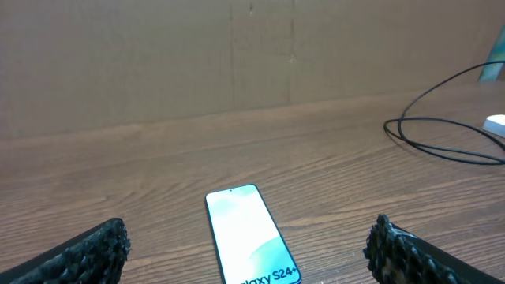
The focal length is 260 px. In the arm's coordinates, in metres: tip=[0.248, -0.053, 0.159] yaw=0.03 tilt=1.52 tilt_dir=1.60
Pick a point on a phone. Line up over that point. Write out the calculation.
Phone: pixel (248, 232)
Going straight down, the gripper lands: below the picture
Offset right in the picture ≈ -0.005 m
Offset up in the picture ≈ 0.143 m
Picture right, in the arm's axes = (cos(yaw), sin(yaw)) = (cos(0.03), sin(0.03)) = (1.000, 0.030)
Picture up, in the arm's axes = (-sin(yaw), cos(yaw)) = (-0.030, 1.000)
Move = offset right * picture right + offset up * picture up = -0.005 * (1.000, 0.030) + 0.143 * (-0.030, 1.000) = (-0.009, 0.143) m
Goal = tip + move = (0.248, -0.053) + (-0.009, 0.143) = (0.239, 0.090) m
Distance to move = sqrt((-0.009)^2 + 0.143^2) = 0.143 m
Lined up already (within 0.02 m)? 0.143 >= 0.02, so no
